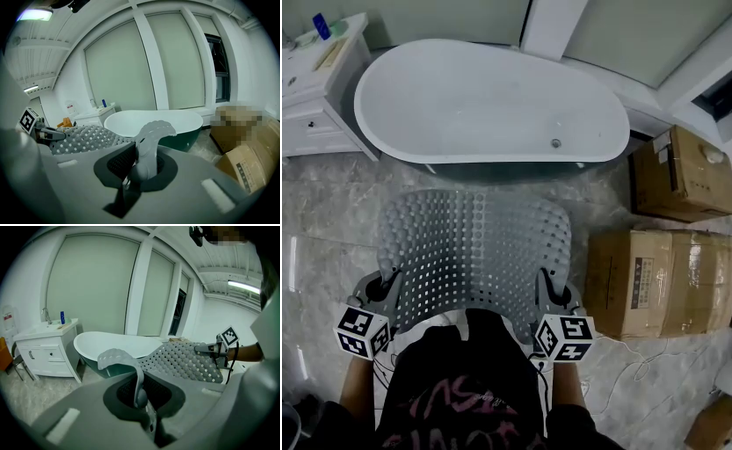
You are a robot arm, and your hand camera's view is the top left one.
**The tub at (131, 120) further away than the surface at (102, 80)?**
no

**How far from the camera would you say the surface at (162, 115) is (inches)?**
~40.4 in

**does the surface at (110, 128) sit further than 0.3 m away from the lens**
yes

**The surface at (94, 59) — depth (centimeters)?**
~115.0 cm

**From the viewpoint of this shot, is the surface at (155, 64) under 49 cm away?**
no

